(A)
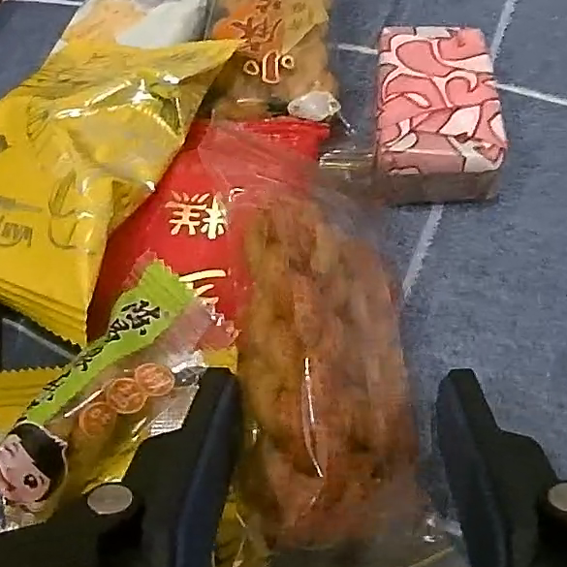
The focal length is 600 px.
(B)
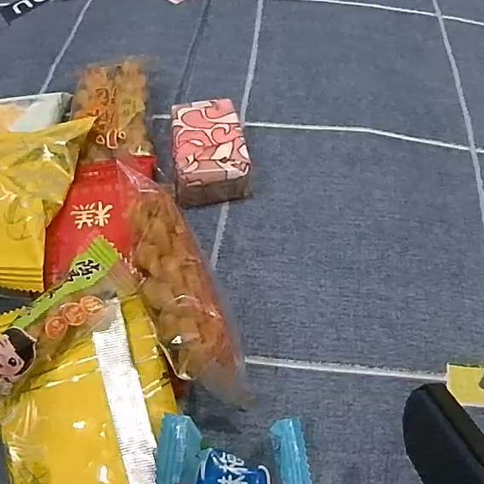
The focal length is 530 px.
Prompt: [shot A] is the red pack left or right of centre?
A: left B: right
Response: A

